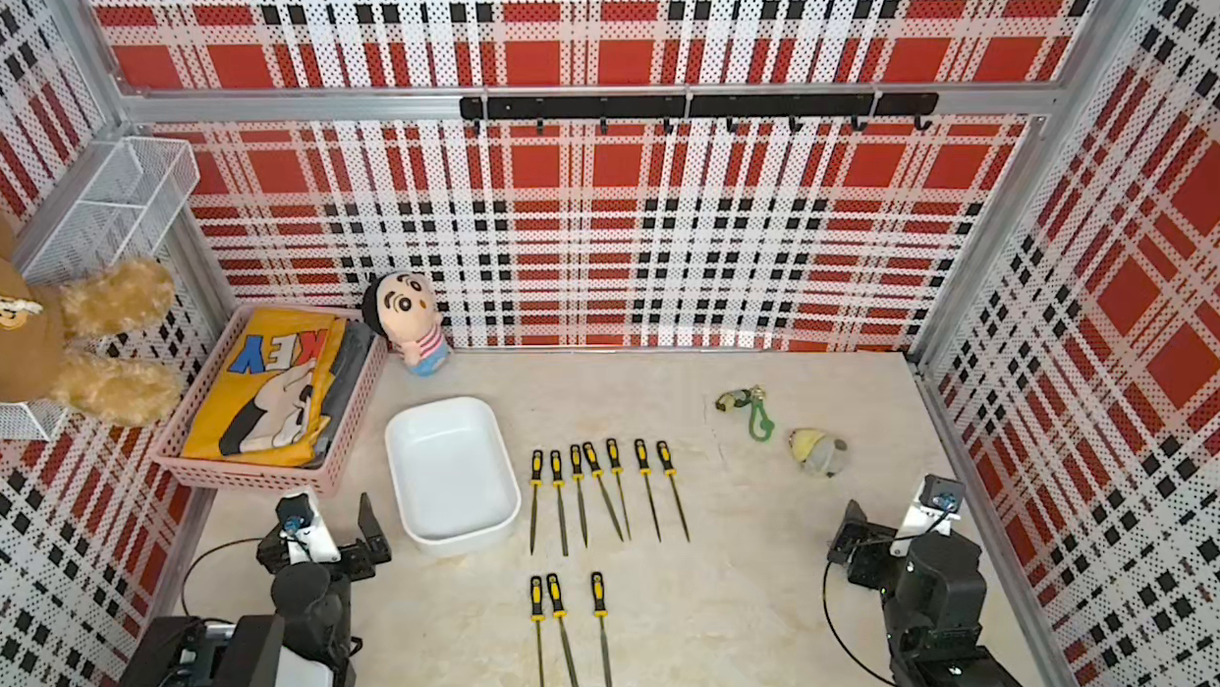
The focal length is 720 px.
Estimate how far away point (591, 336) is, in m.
1.294
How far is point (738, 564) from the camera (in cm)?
98.4
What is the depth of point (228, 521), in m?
1.038
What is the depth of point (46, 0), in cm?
80.5
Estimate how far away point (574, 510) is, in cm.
104.5
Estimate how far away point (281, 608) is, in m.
0.686
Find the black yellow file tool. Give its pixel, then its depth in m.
(537, 464), 1.081 m
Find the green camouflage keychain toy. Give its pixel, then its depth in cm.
(747, 397), 115.7 cm
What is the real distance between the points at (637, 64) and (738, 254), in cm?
36.2
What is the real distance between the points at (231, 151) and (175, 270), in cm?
21.4
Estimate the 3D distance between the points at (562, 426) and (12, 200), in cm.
74.0
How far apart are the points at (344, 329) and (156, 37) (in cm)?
45.0
